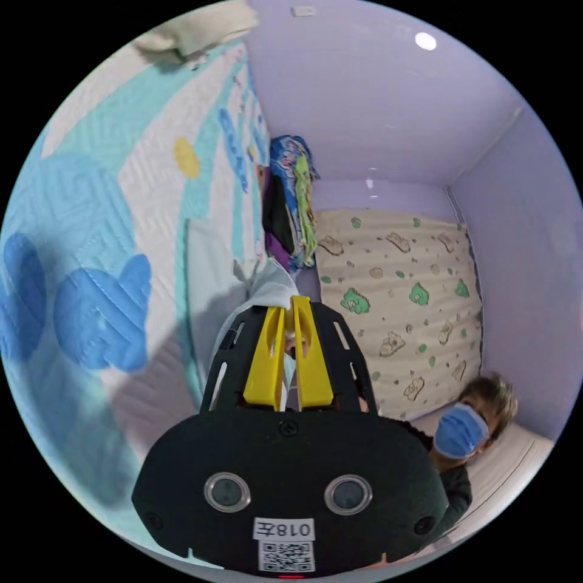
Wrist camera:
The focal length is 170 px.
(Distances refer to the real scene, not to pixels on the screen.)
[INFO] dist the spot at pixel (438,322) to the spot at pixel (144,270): 221.2 centimetres.
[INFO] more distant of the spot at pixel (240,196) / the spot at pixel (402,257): The spot at pixel (402,257).
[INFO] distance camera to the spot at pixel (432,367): 145.6 centimetres.
